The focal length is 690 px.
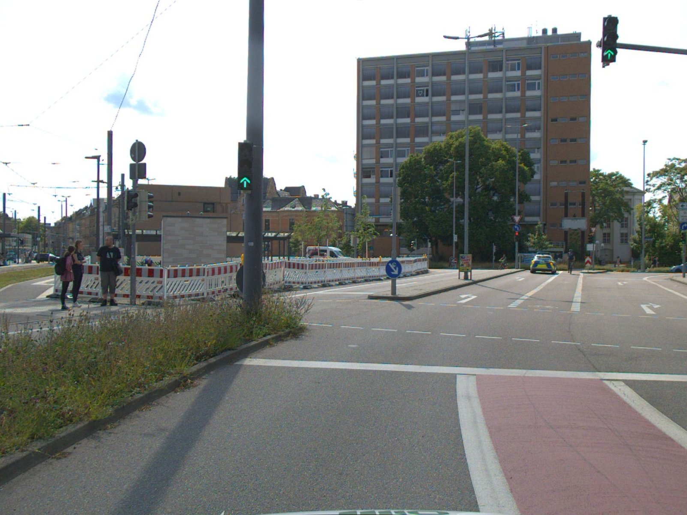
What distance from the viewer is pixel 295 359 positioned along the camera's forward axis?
9640 millimetres

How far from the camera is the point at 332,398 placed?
7.29 meters

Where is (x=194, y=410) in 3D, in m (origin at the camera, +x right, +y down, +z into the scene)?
(-1.41, 1.39, 6.60)

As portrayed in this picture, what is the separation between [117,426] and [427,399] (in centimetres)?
317

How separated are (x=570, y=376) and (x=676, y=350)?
4033mm

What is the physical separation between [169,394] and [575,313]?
13.9 meters

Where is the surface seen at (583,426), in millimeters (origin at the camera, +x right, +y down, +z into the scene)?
(2191, 1473, 6294)

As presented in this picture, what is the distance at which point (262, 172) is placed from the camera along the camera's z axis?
493 inches

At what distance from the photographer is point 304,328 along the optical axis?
1278cm

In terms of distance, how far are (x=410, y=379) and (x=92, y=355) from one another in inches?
145

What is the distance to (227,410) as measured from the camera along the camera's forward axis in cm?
664

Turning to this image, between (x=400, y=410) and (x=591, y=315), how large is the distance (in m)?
12.5

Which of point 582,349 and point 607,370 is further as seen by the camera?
point 582,349

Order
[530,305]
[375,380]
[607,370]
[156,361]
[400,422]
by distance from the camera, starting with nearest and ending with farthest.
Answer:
[400,422], [156,361], [375,380], [607,370], [530,305]

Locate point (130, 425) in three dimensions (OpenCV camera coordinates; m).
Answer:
(-1.81, 1.36, 5.94)

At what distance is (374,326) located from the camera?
46.5ft

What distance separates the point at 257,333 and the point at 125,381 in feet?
14.8

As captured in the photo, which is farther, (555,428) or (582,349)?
(582,349)

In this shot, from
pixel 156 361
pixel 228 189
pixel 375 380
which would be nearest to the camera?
pixel 156 361

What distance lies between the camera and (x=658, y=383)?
28.3 ft

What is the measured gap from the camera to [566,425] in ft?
20.6

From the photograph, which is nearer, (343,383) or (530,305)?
(343,383)

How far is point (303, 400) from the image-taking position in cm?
710
